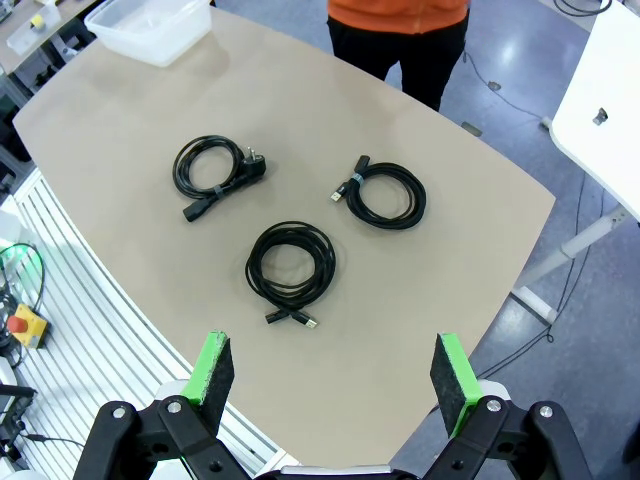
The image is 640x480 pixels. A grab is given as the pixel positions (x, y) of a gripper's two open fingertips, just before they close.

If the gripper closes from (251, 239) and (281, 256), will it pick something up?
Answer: Yes

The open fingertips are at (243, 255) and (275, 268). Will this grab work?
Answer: Yes

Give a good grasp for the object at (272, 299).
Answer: [[246, 298], [278, 276]]

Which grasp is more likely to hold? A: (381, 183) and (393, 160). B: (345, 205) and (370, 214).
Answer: A

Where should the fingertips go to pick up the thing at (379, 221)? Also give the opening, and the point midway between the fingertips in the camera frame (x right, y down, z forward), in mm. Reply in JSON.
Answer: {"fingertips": [[400, 204], [402, 239]], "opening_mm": 60, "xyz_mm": [123, -41, 542]}

